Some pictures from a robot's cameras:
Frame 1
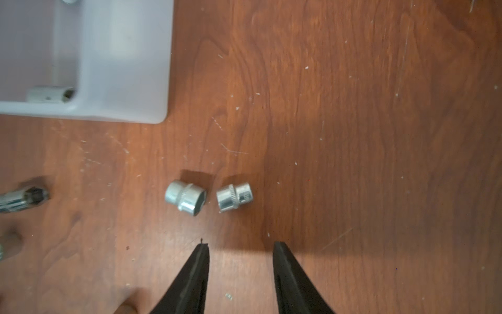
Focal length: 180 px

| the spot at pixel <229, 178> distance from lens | 12.8 cm |
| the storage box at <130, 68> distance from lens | 8.3 cm |
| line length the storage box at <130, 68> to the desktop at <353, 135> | 13.9 cm |
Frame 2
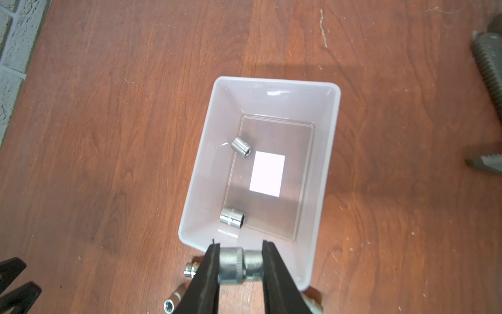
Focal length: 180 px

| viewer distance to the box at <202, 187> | 17.3 cm |
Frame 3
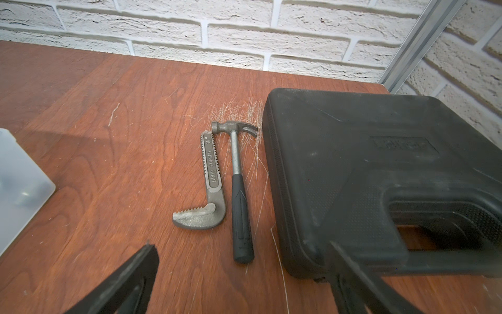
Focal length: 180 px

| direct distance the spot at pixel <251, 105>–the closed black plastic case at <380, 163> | 20.2 cm |
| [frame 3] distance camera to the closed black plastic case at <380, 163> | 15.4 cm |
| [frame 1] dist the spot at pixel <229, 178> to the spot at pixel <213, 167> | 1.4 cm |
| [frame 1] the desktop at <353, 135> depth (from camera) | 12.3 cm |
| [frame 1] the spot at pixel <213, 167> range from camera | 12.8 cm |
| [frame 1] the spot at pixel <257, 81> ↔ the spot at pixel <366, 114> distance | 8.0 cm |
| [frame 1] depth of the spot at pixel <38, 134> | 13.7 cm |
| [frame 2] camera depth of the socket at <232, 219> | 19.6 cm |
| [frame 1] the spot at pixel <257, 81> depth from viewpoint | 12.6 cm |
